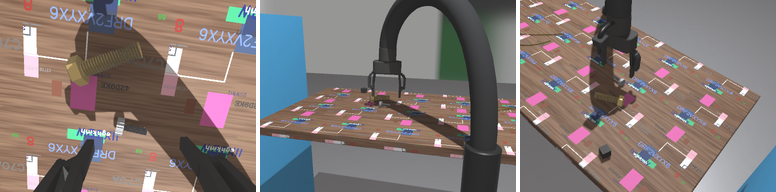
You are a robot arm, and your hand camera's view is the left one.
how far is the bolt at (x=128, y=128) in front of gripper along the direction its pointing Still 30 millimetres.
